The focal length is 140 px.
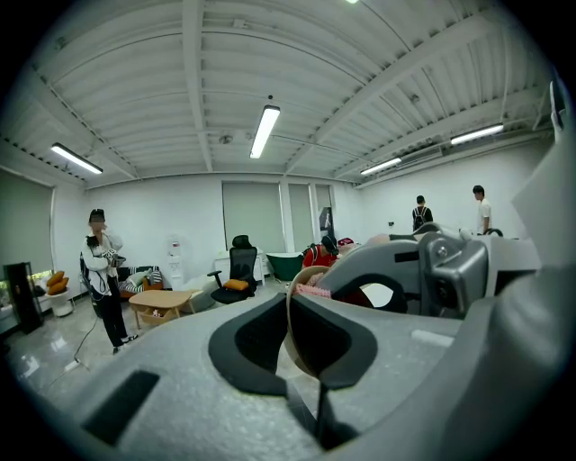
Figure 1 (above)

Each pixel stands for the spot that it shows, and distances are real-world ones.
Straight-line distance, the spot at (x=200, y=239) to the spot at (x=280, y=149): 2.69 m.
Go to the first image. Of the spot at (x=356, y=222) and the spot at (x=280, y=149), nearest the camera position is the spot at (x=280, y=149).
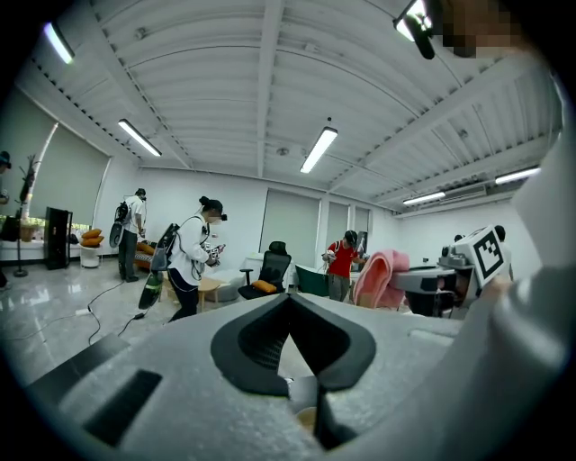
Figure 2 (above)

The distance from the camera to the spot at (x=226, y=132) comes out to 1.96 m.
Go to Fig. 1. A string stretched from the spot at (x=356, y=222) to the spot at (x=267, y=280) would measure 3.68 m.
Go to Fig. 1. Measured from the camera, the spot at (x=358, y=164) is 3.33 m away.
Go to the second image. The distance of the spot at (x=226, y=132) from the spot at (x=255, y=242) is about 2.44 m.
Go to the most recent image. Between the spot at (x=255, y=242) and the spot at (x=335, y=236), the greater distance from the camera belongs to the spot at (x=335, y=236).
